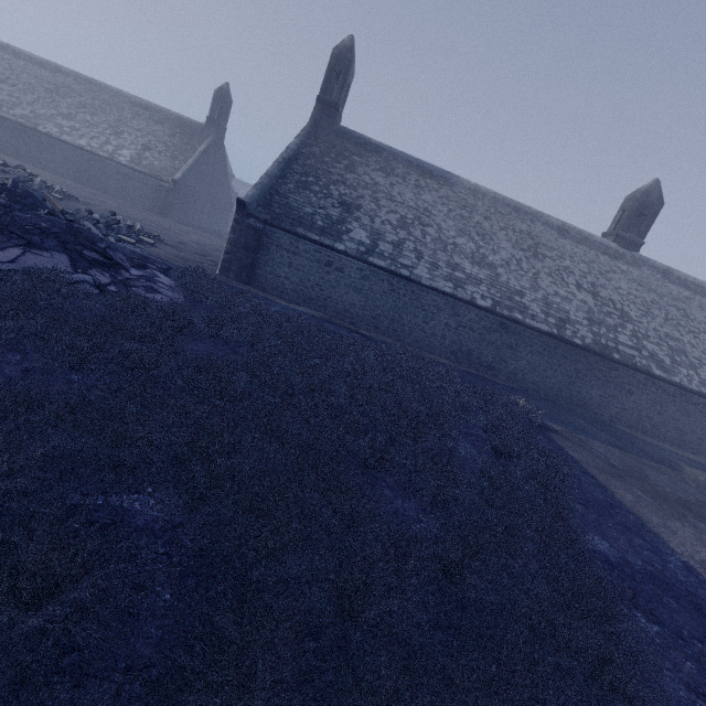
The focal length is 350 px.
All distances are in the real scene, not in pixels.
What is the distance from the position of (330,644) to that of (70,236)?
10826mm

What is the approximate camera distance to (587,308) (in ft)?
57.1

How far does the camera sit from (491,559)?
368 centimetres

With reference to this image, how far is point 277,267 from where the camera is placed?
15508 mm

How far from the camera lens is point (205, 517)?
3.21 m

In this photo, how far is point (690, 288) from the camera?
21.3 meters

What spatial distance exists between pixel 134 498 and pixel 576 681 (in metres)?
4.15

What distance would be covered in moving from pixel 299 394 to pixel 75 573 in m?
3.97

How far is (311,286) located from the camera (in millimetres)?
15695

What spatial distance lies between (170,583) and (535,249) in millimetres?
20881

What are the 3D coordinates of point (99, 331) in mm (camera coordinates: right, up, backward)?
(-3886, 330, -5418)

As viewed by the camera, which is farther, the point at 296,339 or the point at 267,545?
the point at 296,339

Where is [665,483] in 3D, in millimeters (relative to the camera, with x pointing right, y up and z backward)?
(9475, -3961, -10695)

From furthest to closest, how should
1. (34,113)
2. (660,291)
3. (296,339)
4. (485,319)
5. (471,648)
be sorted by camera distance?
(34,113) → (660,291) → (485,319) → (296,339) → (471,648)

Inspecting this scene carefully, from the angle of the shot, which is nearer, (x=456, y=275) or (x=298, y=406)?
(x=298, y=406)

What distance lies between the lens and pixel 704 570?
6.32 metres

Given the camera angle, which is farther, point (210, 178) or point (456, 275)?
point (210, 178)

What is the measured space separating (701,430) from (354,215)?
19.7 meters

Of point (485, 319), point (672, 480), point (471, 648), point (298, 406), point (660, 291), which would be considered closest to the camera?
point (471, 648)

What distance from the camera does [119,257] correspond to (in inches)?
401

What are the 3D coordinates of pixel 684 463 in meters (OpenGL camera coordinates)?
(13.65, -4.57, -14.54)

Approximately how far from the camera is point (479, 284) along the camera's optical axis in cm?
1627

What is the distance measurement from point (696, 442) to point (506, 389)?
10.9 meters
